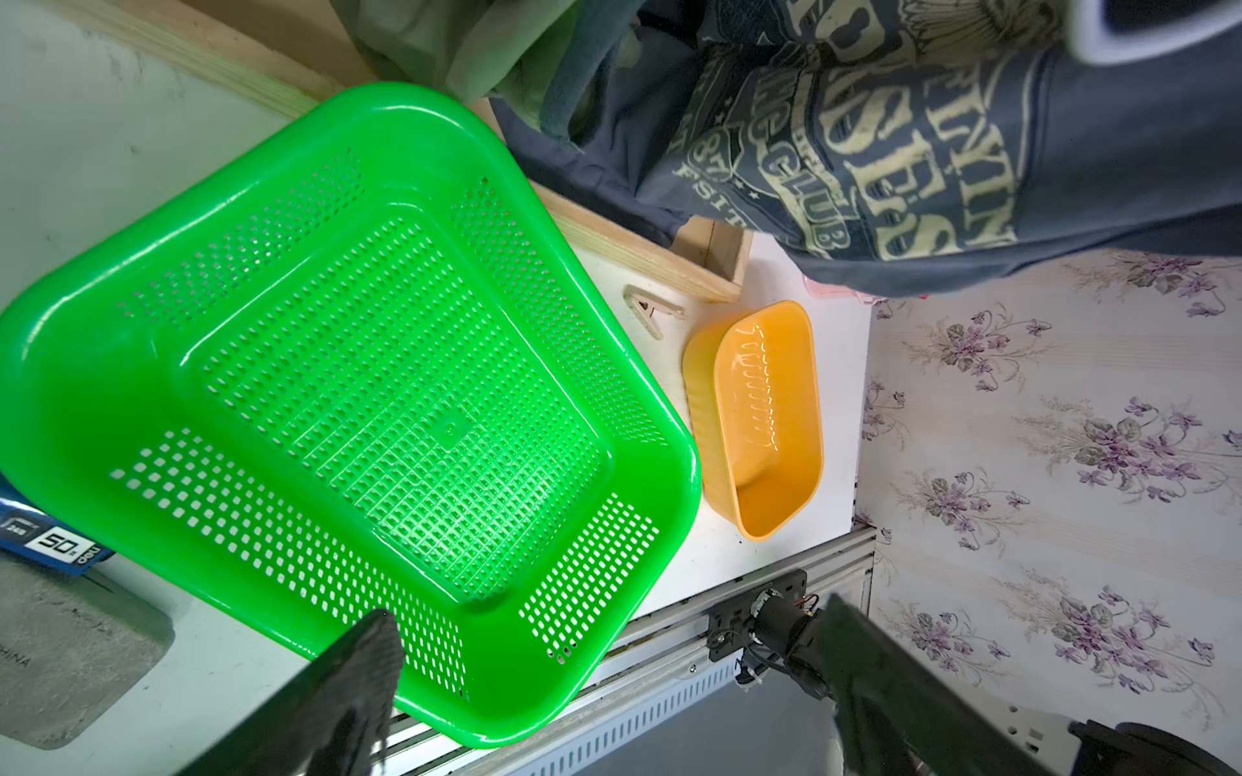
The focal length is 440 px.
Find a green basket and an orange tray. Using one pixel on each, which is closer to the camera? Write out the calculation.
Green basket: at (330, 394), depth ~ 31.0 cm
Orange tray: at (748, 362), depth ~ 54.2 cm
Depths: 31.0 < 54.2
Closer: green basket
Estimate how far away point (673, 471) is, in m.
0.392
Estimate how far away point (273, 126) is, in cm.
27.8
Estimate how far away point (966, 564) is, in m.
0.685
